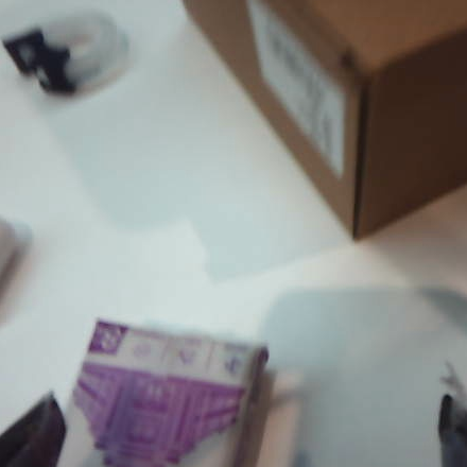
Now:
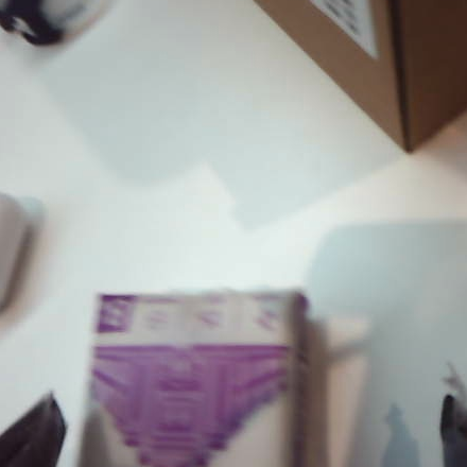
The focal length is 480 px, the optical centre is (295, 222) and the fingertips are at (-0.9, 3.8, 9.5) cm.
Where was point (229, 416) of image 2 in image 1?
[186, 437]
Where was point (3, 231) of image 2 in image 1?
out of view
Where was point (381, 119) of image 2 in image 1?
[338, 212]
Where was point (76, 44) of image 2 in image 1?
[87, 99]
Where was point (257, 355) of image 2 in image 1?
[219, 392]
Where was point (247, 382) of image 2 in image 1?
[207, 413]
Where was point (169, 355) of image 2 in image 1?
[145, 379]
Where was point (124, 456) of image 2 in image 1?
[92, 456]
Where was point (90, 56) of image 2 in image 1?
[98, 113]
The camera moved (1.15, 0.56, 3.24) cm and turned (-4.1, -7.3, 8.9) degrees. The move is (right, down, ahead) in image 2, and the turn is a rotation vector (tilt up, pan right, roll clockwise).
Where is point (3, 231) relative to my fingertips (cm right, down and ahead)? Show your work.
Match in image 1: out of view, so can't triangulate
Depth: about 16.4 cm
Right of the camera = (x - centre x) * depth / focal length = (3 - 295) * 16.4 / 480 = -10.0 cm
Down from the camera = (y - centre y) * depth / focal length = (231 - 222) * 16.4 / 480 = 0.3 cm
Offset = (right, down, depth) - fingertips = (-10.0, 0.3, 16.4) - (-0.9, 3.8, 9.5) = (-9.1, -3.5, 6.9) cm
If I closed now, would that point be between the fingertips? no
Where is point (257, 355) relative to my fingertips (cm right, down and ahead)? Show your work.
Match in image 1: (219, 392)
Lens distortion: small
Corrected for the turn = (219, 392) rotated by (4.1, 7.3, -8.9) degrees = (305, 358)
Shift in x = 305 - 257 = 48 px
Pixels from centre = 305 - 295 = 10 px
Depth = (focal length * move right - pixels from centre * move ahead) / shift = (480 * 1.15 - 10 * 3.24) / 48 = (552 - 32.4) / 48 = 519.6 / 48 = 10.8 cm
Right of the camera = (x - centre x) * depth / focal length = (257 - 295) * 10.8 / 480 = -0.9 cm
Down from the camera = (y - centre y) * depth / focal length = (355 - 222) * 10.8 / 480 = 3.0 cm
Offset = (right, down, depth) - fingertips = (-0.9, 3.0, 10.8) - (-0.9, 3.8, 9.5) = (0.0, -0.8, 1.3) cm
If I closed now, would that point be between the fingertips? no
